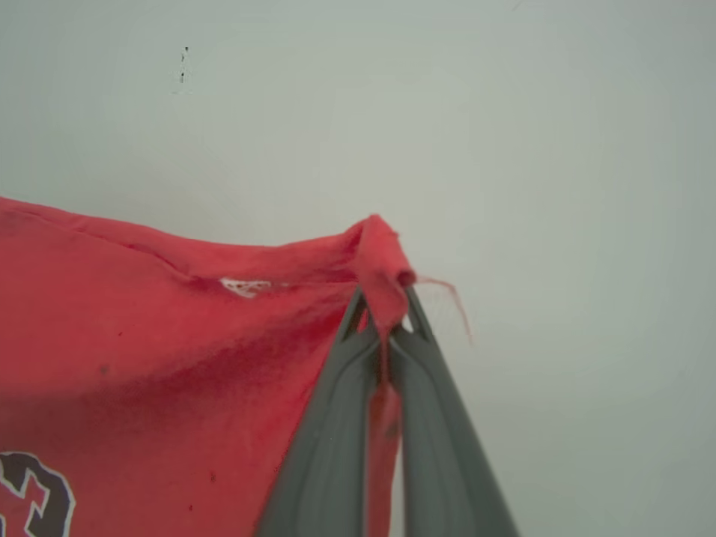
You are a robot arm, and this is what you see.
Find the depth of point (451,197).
0.387 metres.
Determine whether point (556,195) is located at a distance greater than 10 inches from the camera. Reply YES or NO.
YES.
